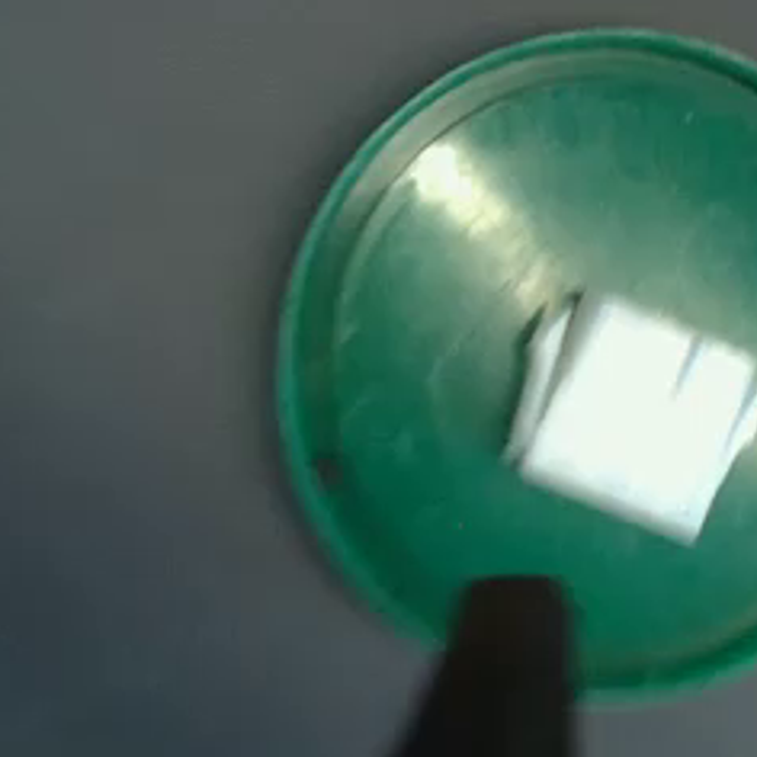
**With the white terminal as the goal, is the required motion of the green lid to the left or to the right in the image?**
Right.

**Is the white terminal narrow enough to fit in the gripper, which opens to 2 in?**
Yes.

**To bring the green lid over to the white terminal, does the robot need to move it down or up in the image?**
Down.

